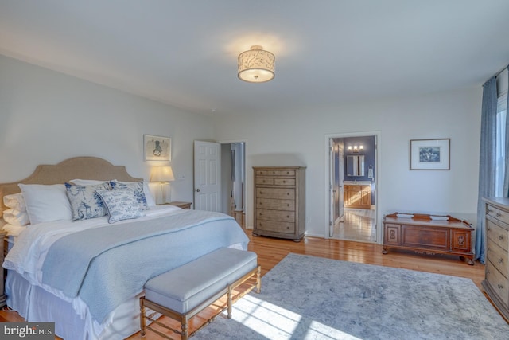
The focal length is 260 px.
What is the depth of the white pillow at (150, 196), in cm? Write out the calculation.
Edges: (146, 182), (152, 207)
Actual size ≈ 36.6 cm
Size in the image = √((152 - 146)² + (207 - 182)²) = 26 px
Distance = focal length · actual size / size in the image = 260 · 36.6 / 26 = 366.0 cm
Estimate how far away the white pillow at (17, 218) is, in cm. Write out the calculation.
Edges: (3, 215), (29, 220)
Actual size ≈ 26.7 cm
Size in the image = √((29 - 3)² + (220 - 215)²) = 26 px
Distance = focal length · actual size / size in the image = 260 · 26.7 / 26 = 267.0 cm
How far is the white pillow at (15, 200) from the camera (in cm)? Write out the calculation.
Edges: (3, 202), (24, 202)
Actual size ≈ 22.2 cm
Size in the image = 24 - 3 = 21 px
Distance = focal length · actual size / size in the image = 260 · 22.2 / 21 = 274.9 cm
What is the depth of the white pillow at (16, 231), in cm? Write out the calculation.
Edges: (2, 227), (24, 229)
Actual size ≈ 21.3 cm
Size in the image = √((24 - 2)² + (229 - 227)²) = 22 px
Distance = focal length · actual size / size in the image = 260 · 21.3 / 22 = 251.7 cm
